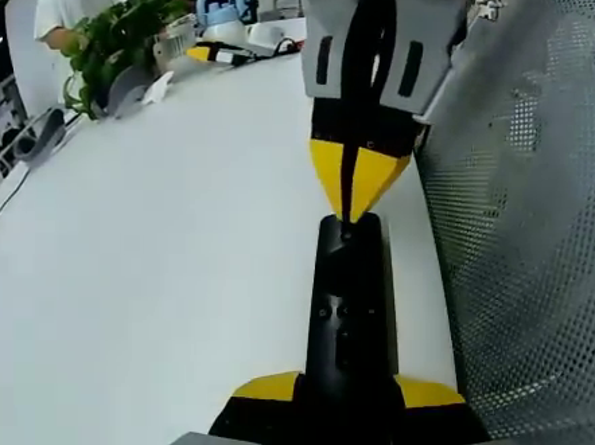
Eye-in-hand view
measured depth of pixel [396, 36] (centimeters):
9.9
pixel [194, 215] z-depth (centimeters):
21.5
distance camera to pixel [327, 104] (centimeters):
13.3
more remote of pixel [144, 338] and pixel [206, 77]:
pixel [206, 77]
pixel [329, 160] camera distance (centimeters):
14.1
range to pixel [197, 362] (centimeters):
13.5
